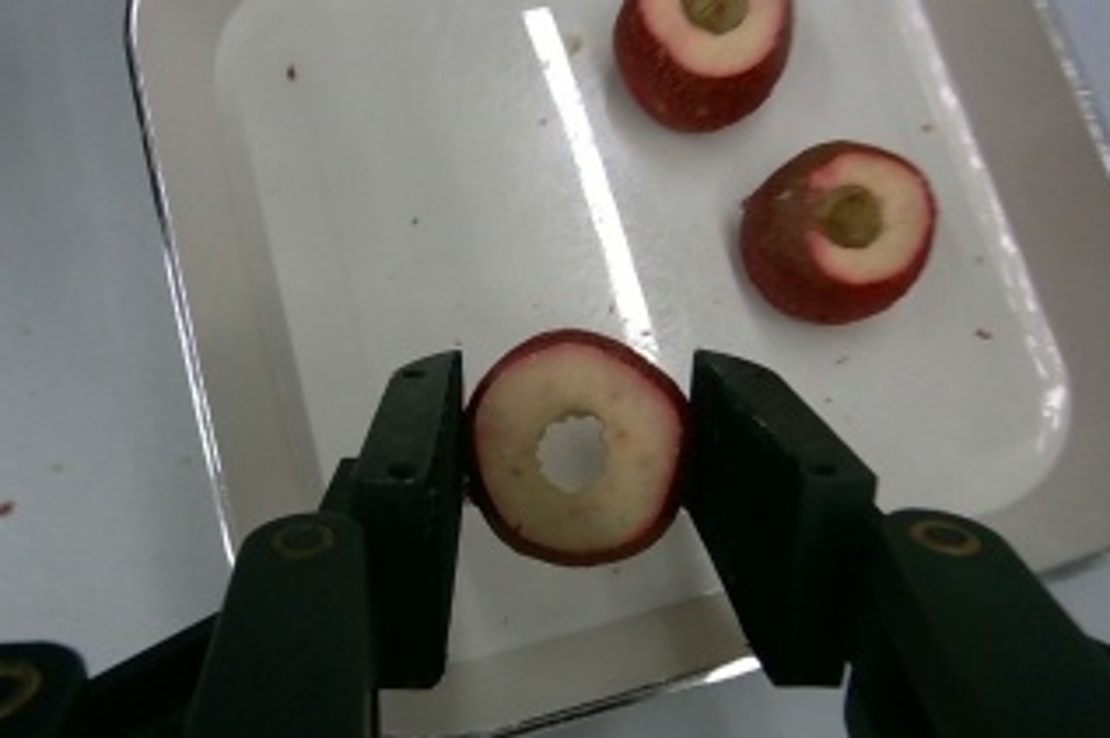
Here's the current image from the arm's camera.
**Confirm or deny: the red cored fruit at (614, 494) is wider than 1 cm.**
Yes.

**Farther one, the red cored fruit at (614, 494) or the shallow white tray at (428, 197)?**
The shallow white tray.

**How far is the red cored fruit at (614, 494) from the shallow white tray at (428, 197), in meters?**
0.077 m.

